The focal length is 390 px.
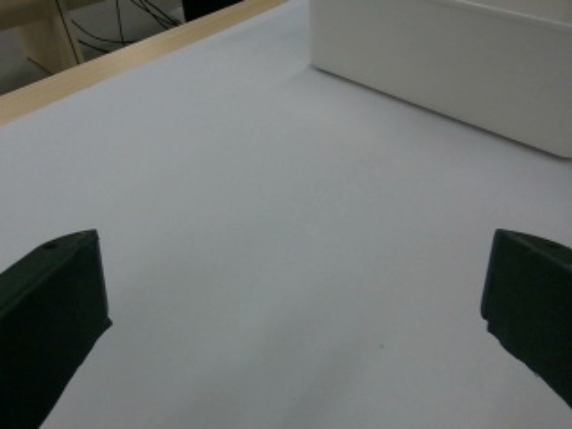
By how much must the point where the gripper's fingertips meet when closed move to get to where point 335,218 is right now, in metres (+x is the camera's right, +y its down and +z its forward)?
(0.031, -0.004, 0.157)

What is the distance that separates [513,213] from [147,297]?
0.253m

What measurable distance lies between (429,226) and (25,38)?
211.4 cm

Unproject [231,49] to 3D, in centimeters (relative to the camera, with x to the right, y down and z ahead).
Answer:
(-6.4, -19.4, 45.2)

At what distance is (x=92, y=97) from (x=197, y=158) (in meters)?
0.146

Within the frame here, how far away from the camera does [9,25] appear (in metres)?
1.396

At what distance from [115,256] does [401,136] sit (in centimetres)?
24.9

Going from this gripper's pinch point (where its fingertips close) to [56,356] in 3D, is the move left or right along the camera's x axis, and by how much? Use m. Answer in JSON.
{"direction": "left", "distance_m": 0.045}

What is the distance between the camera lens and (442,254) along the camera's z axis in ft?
0.832

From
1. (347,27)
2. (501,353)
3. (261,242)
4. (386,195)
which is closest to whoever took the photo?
(501,353)

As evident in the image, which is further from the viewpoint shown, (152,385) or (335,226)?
(335,226)

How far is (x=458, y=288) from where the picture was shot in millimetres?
237

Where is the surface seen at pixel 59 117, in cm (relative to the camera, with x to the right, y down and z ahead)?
(-20.5, -8.9, 33.9)

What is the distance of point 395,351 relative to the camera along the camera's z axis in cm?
20.7

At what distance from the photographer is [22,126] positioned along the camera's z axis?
1.068 feet

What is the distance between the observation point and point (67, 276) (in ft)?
0.233

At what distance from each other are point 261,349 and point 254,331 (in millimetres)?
11

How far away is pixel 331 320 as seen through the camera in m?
0.217

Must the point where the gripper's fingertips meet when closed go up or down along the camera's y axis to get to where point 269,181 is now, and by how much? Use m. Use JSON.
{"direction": "up", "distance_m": 0.033}

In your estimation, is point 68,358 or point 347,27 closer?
point 68,358

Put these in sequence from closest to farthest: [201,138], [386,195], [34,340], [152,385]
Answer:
[34,340] < [152,385] < [386,195] < [201,138]

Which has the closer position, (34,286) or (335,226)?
(34,286)

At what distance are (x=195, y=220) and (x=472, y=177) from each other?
0.213m

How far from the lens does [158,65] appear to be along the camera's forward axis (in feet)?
1.371

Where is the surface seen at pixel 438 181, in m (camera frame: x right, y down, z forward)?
(0.116, -0.025, 0.302)

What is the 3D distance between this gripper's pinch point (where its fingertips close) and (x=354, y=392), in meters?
0.114

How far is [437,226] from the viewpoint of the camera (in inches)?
10.65
